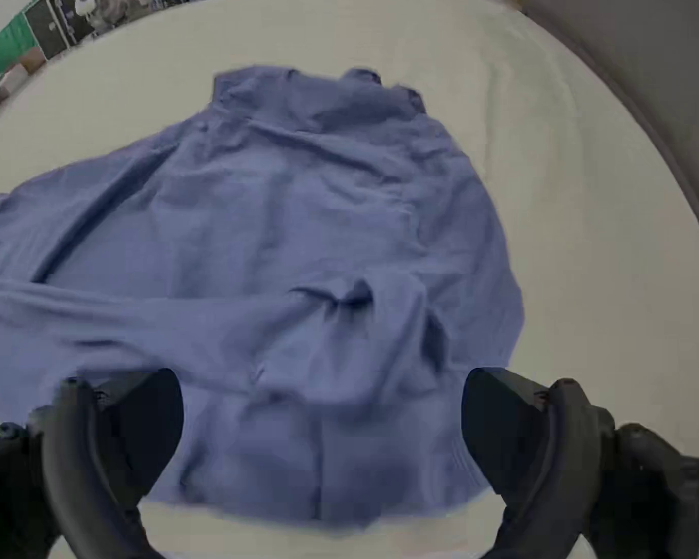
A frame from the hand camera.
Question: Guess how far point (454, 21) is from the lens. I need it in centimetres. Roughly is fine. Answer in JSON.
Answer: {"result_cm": 39}

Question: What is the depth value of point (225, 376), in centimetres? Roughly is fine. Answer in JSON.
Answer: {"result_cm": 15}

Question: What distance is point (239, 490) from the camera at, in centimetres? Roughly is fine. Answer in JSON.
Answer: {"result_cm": 12}

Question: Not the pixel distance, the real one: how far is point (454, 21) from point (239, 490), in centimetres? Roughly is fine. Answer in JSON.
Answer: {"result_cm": 72}

